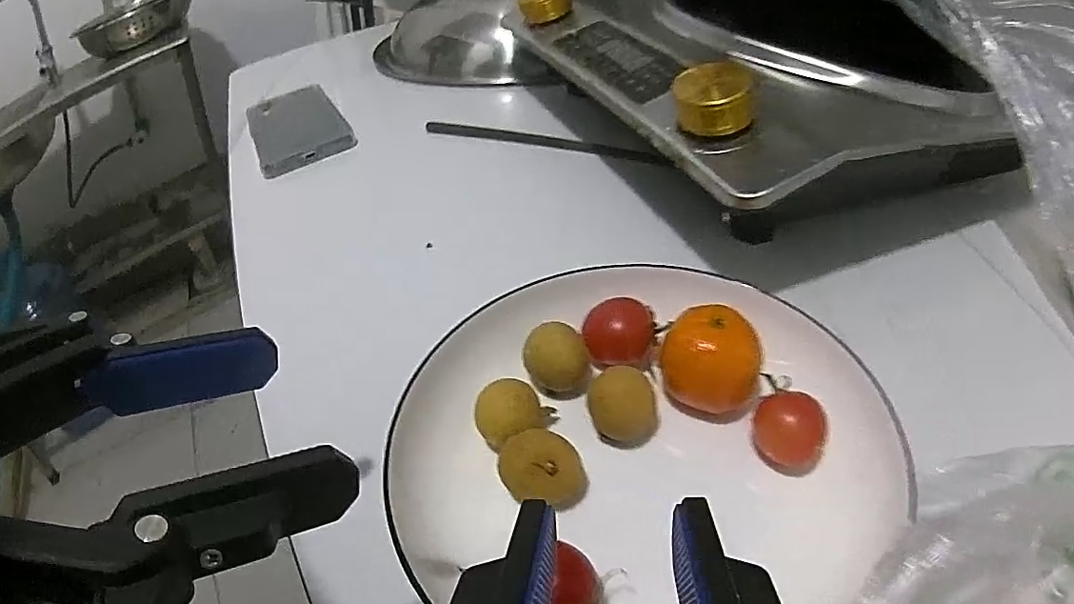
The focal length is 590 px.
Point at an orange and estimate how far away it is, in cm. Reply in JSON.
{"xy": [713, 354], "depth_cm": 20.7}
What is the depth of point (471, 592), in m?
0.090
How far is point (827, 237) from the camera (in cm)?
32.7
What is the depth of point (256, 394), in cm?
23.2
